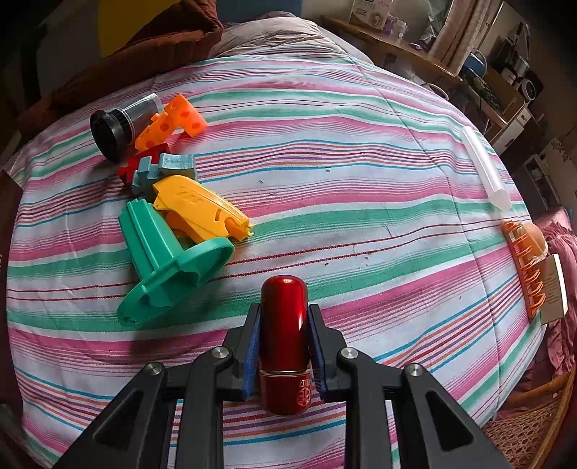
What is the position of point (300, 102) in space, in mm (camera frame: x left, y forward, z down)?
(-19, 207, -167)

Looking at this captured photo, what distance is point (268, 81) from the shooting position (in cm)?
22.0

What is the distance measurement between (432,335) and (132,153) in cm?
29.5

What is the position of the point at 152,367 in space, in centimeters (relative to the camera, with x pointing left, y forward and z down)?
(4.8, 6.3, 4.3)

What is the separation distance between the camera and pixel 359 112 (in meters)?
0.215

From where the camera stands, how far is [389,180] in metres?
0.176

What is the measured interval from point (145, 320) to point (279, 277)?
0.083 meters

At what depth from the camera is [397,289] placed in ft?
0.449

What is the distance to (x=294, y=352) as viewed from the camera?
9.7 cm

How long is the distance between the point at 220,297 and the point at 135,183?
3.96 inches

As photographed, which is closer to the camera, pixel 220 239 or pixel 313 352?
pixel 313 352

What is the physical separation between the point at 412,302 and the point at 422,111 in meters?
0.316

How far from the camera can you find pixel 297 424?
9.8 cm

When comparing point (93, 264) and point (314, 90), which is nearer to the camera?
point (93, 264)

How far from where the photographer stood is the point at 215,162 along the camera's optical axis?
16.4cm

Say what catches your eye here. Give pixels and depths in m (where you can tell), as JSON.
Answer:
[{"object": "black-capped clear cylinder", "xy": [119, 123]}, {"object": "translucent white tube", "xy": [485, 166]}, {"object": "brown blanket", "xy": [152, 47]}, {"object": "grey-blue notched block", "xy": [162, 170], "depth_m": 0.122}, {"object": "orange rack", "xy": [523, 267]}, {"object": "teal flanged holder", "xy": [162, 260], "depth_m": 0.095}]

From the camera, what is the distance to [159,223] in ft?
0.353

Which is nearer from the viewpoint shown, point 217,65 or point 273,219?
point 273,219
